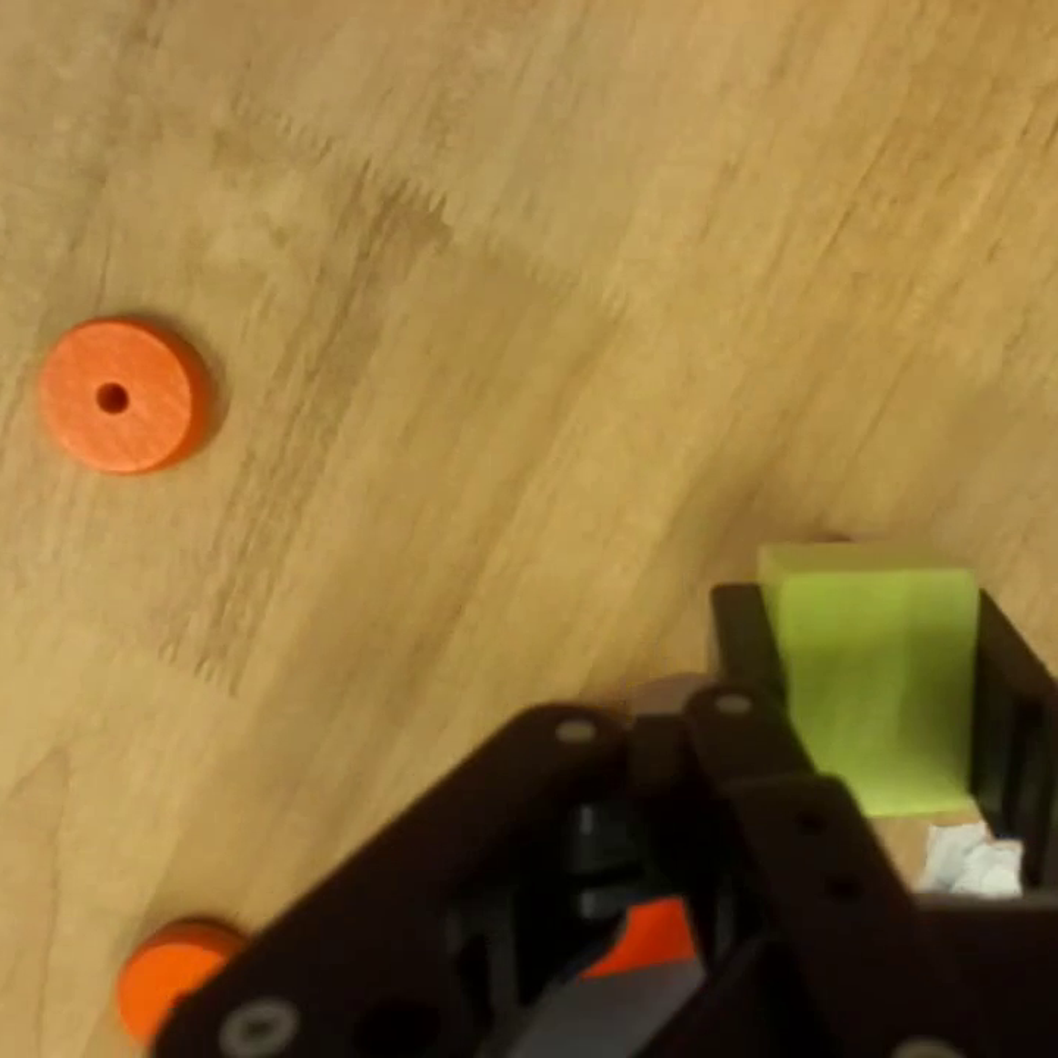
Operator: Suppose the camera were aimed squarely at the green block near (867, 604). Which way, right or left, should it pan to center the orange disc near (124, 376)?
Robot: left
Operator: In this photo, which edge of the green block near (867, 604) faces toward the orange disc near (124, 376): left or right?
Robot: left
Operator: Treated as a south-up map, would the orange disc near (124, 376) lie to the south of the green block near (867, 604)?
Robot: yes
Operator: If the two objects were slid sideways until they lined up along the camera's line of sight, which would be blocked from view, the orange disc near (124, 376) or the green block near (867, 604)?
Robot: the orange disc
